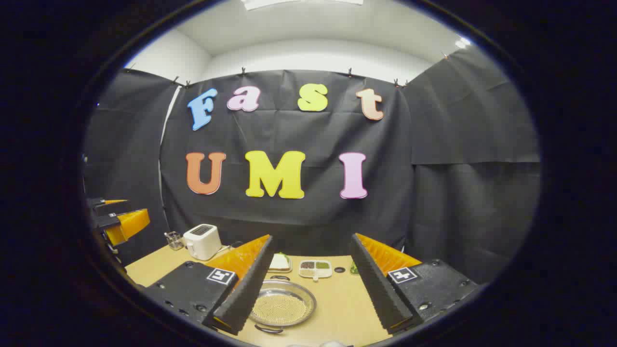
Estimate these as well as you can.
> What's farther from the viewpoint: point 210,145 or point 341,274?
Point 210,145.
> Point 210,145 to the white toaster at pixel 202,241, how far in m? Round it.
0.64 m.
> From this vantage point, how far off is the white toaster at pixel 202,241 in m? Round it.
0.56 m.
> what is distance of point 393,88 to the camera
In m, please. Round it.
0.88 m.
